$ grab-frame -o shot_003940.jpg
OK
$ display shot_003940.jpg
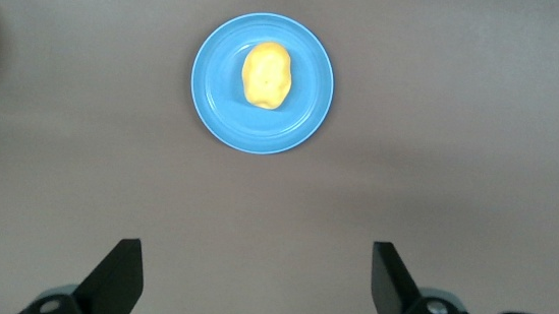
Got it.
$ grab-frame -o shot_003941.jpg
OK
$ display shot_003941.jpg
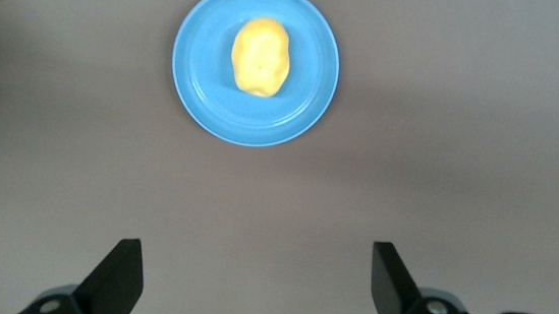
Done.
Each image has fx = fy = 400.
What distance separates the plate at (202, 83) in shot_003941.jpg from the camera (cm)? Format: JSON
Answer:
{"answer_cm": 48.9}
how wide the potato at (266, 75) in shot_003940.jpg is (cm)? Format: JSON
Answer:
{"answer_cm": 6.7}
